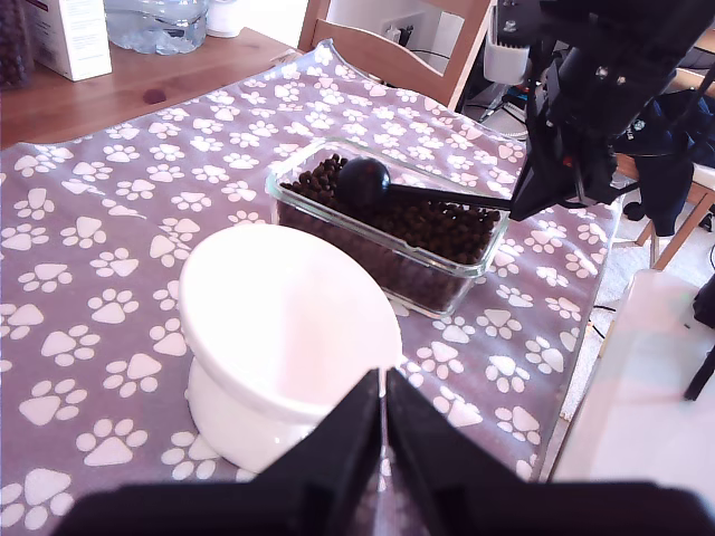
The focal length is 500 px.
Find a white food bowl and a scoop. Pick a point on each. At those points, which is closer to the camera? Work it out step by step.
White food bowl: at (286, 323), depth ~ 31.1 cm
Scoop: at (363, 189), depth ~ 40.0 cm
Comparison: 31.1 < 40.0
Answer: white food bowl
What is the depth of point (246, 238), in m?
0.299
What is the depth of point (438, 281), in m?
0.371
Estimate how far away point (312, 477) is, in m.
0.081
